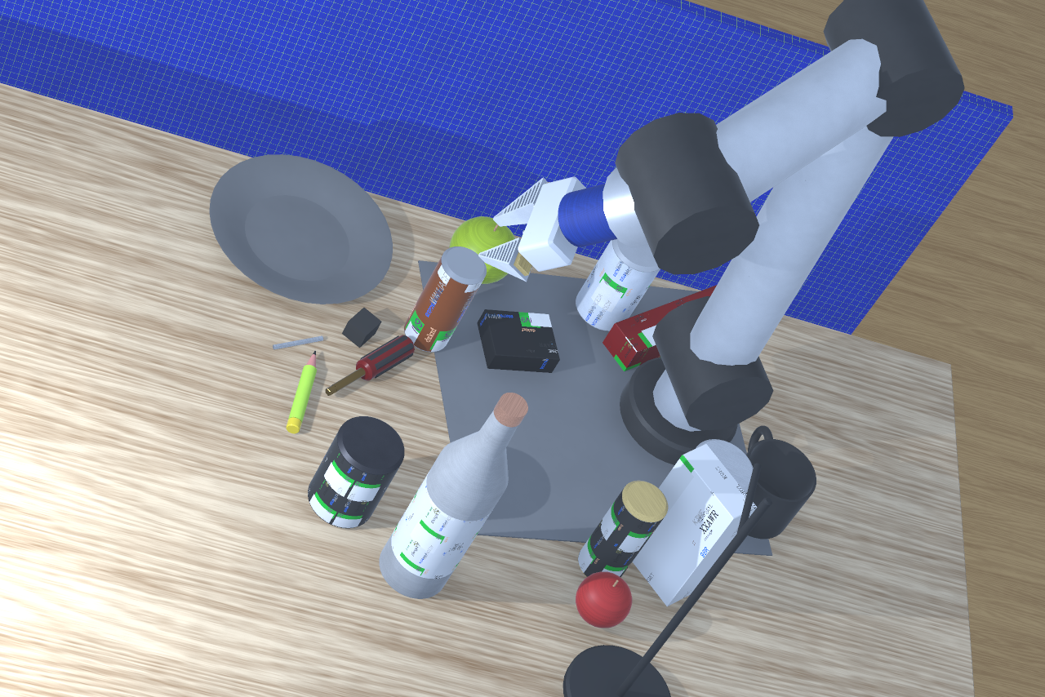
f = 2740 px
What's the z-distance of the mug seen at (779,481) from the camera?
3.15m
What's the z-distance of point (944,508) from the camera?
3.25m
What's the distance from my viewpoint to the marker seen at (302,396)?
2.98m
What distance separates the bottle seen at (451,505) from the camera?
2.77m
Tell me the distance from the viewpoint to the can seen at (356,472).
2.83m
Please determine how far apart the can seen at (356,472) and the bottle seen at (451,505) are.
0.12m
